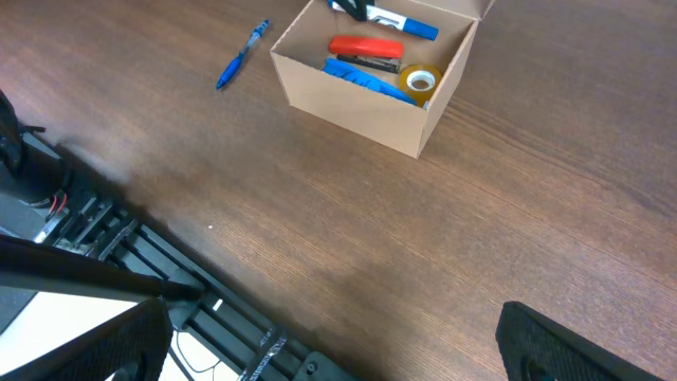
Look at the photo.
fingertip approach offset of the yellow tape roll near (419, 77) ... 40.7 centimetres
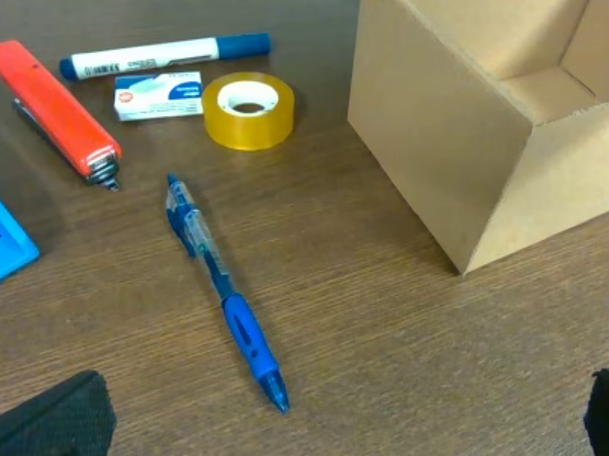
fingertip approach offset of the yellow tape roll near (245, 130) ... 21.3 centimetres
